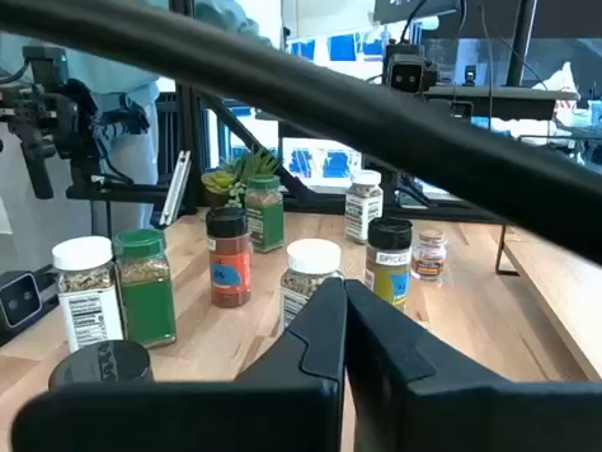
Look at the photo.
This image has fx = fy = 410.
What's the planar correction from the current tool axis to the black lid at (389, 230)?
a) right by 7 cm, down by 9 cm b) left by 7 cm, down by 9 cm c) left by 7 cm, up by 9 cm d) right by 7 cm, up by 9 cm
a
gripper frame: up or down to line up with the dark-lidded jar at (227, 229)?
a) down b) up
a
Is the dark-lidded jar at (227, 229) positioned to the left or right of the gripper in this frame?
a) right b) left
b
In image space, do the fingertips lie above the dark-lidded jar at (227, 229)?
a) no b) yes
a
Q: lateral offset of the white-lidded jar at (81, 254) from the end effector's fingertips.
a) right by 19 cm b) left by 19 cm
b
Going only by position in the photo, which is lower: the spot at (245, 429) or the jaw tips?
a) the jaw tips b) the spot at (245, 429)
b
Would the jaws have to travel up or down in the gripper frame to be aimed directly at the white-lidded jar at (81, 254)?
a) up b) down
b
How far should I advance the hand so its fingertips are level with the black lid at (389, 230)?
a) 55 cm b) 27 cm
b
